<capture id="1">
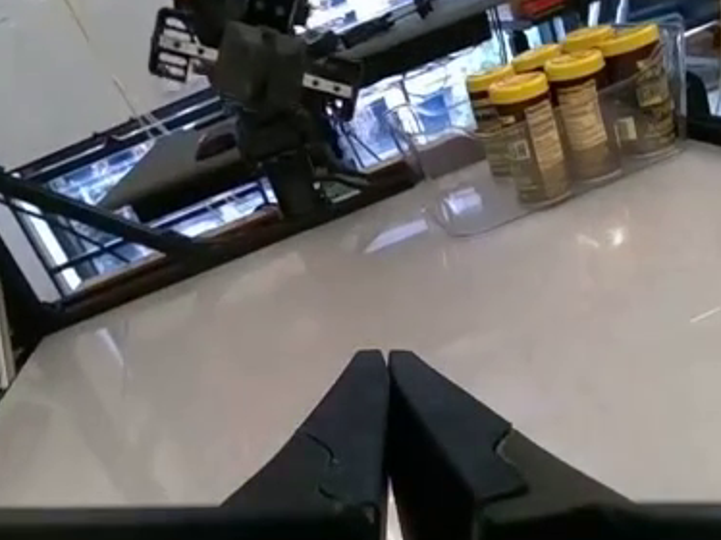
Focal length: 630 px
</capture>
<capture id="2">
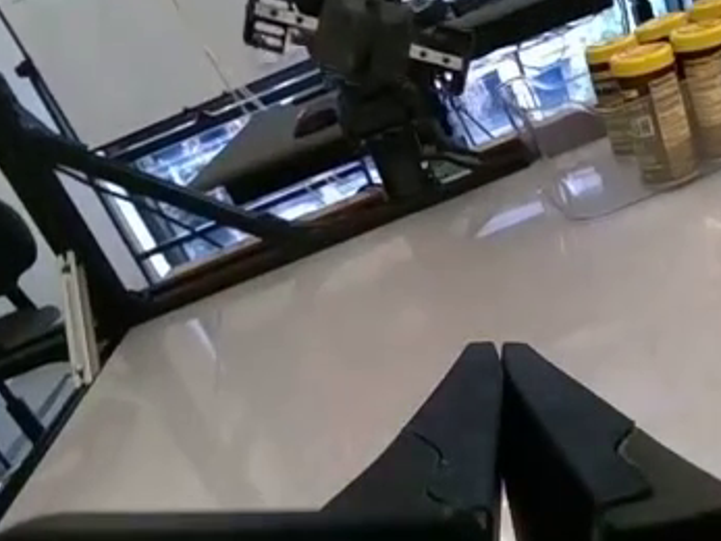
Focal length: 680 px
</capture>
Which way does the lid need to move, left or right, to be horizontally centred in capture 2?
left
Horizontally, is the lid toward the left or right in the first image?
right
